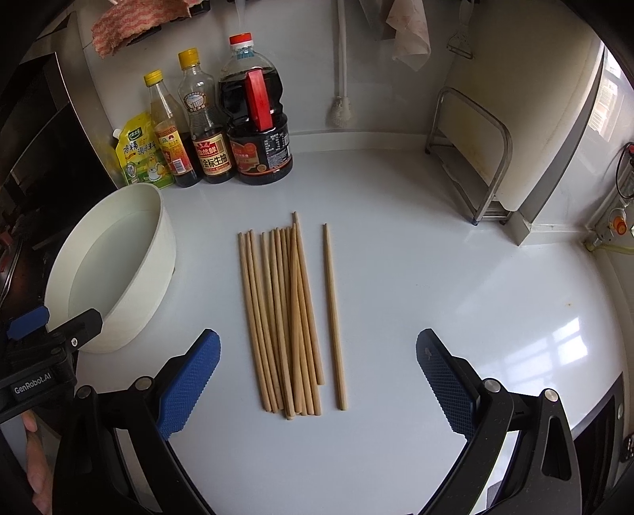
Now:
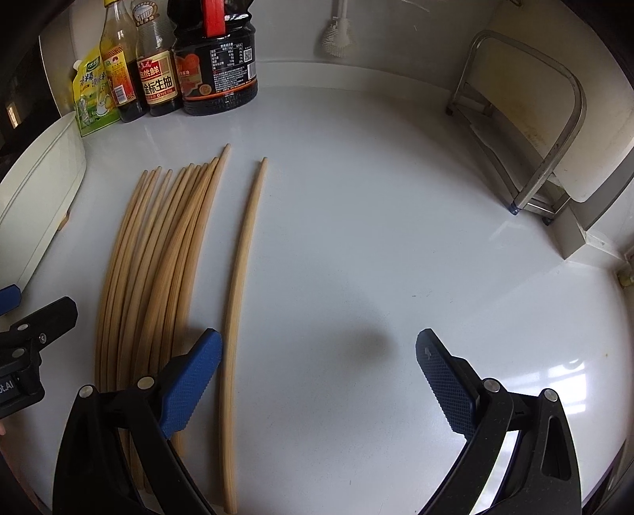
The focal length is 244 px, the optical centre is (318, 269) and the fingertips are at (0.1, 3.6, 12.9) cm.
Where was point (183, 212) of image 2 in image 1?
[291, 261]
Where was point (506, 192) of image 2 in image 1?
[468, 211]
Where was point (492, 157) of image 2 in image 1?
[458, 187]
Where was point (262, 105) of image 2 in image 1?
[297, 173]
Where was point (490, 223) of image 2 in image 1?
[459, 235]
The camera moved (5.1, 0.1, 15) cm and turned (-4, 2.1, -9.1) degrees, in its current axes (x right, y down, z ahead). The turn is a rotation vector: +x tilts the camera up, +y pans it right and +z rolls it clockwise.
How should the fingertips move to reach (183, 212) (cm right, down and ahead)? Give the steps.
In image 1: (291, 261)
Lens distortion: too large to triangulate
Depth by eye ≈ 14.3 cm
Right of the camera ≈ -9.1 cm
Down from the camera ≈ -3.9 cm
From the fingertips = (right, down, depth) − fingertips = (-9.1, -3.9, 14.3) − (0.1, 3.6, 12.9) = (-9.2, -7.5, 1.4) cm
Between the fingers? no
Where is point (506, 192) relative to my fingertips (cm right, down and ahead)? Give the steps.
In image 1: (468, 211)
Lens distortion: too large to triangulate
Depth by eye ≈ 20.3 cm
Right of the camera ≈ 21.1 cm
Down from the camera ≈ -8.7 cm
From the fingertips = (right, down, depth) − fingertips = (21.1, -8.7, 20.3) − (0.1, 3.6, 12.9) = (21.0, -12.3, 7.4) cm
Between the fingers? no
